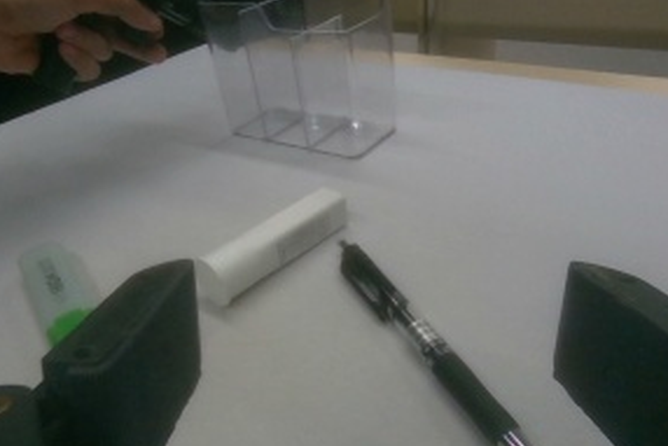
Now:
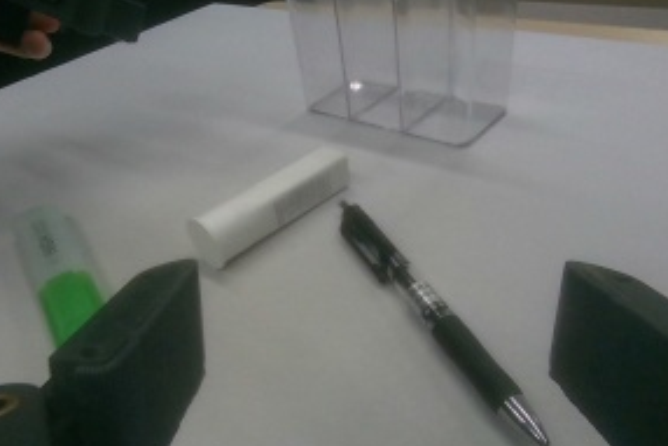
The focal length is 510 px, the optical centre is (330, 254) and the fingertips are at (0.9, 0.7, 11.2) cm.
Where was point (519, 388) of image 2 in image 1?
[517, 423]
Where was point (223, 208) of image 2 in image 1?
[227, 248]
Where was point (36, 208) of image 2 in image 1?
[40, 246]
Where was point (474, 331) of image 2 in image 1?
[472, 366]
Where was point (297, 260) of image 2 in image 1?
[300, 298]
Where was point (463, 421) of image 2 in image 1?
out of view
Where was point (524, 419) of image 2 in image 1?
out of view
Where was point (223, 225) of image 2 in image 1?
[228, 264]
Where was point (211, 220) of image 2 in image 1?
[217, 260]
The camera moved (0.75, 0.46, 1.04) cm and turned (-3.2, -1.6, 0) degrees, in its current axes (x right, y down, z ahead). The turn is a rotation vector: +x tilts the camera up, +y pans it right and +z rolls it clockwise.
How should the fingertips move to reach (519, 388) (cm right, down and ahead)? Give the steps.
Match in image 1: (517, 423)
Lens distortion: small, but the parallax is too slight for a reliable depth
Depth by eye ≈ 16.1 cm
Right of the camera = (x − centre x) × depth / focal length = (519 − 330) × 16.1 / 510 = 6.0 cm
Down from the camera = (y − centre y) × depth / focal length = (388 − 254) × 16.1 / 510 = 4.2 cm
Offset = (right, down, depth) − fingertips = (6.0, 4.2, 16.1) − (0.9, 0.7, 11.2) = (5.1, 3.5, 4.9) cm
Is that point where the fingertips would close? no
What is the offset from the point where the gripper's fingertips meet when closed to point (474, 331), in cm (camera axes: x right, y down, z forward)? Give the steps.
Match in image 1: (472, 366)
Lens distortion: small
With the camera's turn undone = (472, 366) rotated by (3.2, 1.6, 0) degrees = (486, 337)
Shift in x = 486 − 474 = 12 px
Pixels from centre = 486 − 330 = 156 px
Depth = (focal length × move right − pixels from centre × move ahead) / shift = (510 × 0.75 − 156 × 1.04) / 12 = (382.5 − 162.24) / 12 = 220.26 / 12 = 18.4 cm
Right of the camera = (x − centre x) × depth / focal length = (474 − 330) × 18.4 / 510 = 5.2 cm
Down from the camera = (y − centre y) × depth / focal length = (331 − 254) × 18.4 / 510 = 2.8 cm
Offset = (right, down, depth) − fingertips = (5.2, 2.8, 18.4) − (0.9, 0.7, 11.2) = (4.3, 2.1, 7.2) cm
Is that point where the fingertips would close? no
